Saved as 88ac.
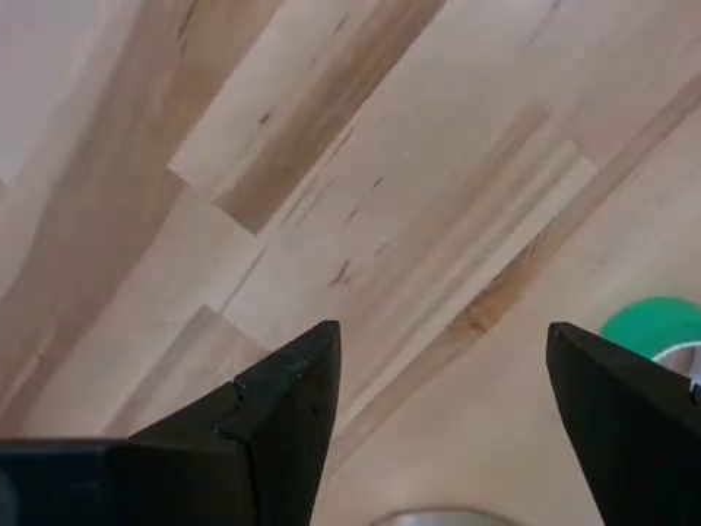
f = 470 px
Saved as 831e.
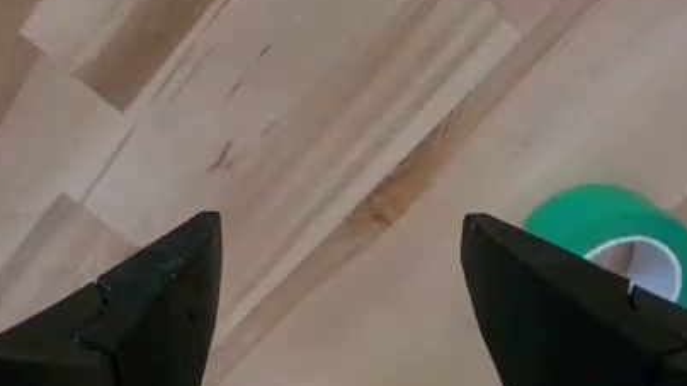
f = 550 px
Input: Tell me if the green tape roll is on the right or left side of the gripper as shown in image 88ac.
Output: right
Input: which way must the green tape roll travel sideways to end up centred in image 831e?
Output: left
